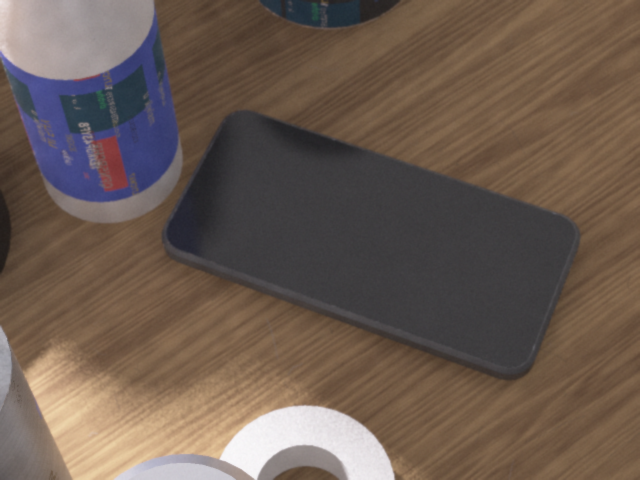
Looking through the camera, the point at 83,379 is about 20.6 inches away.
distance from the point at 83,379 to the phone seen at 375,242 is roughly 4.6 inches
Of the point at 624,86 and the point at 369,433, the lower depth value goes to the point at 369,433.
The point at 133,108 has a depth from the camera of 19.9 inches.
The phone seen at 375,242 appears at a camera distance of 21.3 inches.
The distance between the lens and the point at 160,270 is 21.5 inches.
